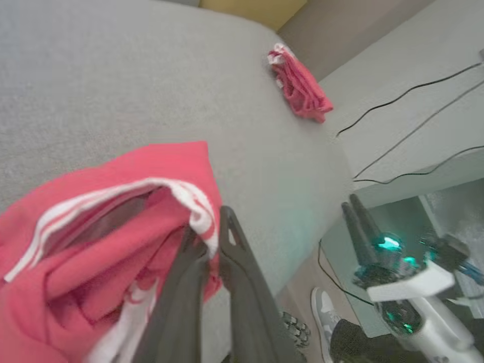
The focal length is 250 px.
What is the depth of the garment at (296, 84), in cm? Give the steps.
Physical size ≈ 6.3 cm
Opposite edges: (283, 94), (311, 75)
Apparent size = √((311 - 283)² + (94 - 75)²) = 34 px
Distance from the camera = focal length × physical size / apparent size = 250 × 6.3 / 34 = 46.3 cm
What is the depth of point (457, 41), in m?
0.640
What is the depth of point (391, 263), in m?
0.296
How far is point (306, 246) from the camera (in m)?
0.430
